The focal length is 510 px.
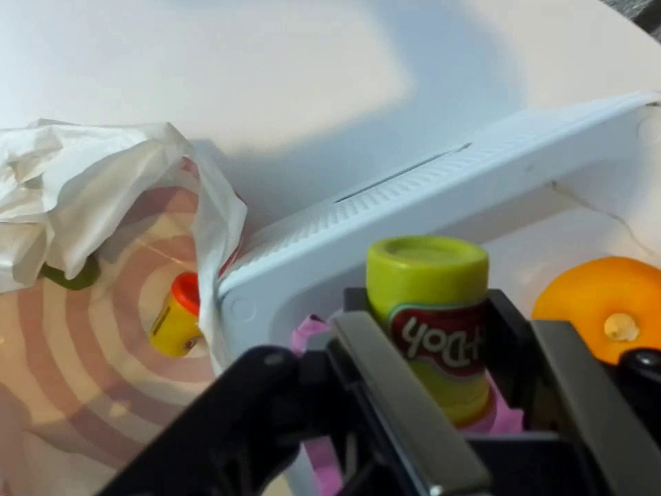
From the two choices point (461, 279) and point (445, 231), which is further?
point (445, 231)

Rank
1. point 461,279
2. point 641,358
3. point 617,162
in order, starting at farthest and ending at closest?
point 617,162, point 461,279, point 641,358

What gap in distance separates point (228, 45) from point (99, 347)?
11.17 inches

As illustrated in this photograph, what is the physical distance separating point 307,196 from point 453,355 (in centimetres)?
29.8

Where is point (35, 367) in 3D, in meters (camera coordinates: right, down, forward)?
(-0.265, 0.108, 0.457)

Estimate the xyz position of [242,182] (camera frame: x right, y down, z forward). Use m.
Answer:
(-0.075, -0.055, 0.431)

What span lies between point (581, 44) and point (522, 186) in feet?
0.67

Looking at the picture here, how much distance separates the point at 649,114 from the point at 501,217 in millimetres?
90

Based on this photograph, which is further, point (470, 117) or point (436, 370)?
point (470, 117)

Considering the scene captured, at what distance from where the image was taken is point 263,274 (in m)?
0.28

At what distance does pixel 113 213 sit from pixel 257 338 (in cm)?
13.0

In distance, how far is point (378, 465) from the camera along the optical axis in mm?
86

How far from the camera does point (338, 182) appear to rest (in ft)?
1.40

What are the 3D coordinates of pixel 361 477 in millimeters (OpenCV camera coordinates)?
(5, 38, 85)

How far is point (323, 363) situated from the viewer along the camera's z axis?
0.406 ft

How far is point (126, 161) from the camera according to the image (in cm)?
30.8

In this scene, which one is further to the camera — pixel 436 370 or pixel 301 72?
pixel 301 72

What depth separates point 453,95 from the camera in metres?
0.41

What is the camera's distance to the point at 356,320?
138mm

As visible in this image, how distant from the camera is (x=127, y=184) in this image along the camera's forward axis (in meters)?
0.31

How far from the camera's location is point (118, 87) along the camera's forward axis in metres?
0.42

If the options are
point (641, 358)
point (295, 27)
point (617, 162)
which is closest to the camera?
point (641, 358)

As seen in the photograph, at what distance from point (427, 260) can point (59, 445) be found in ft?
1.51
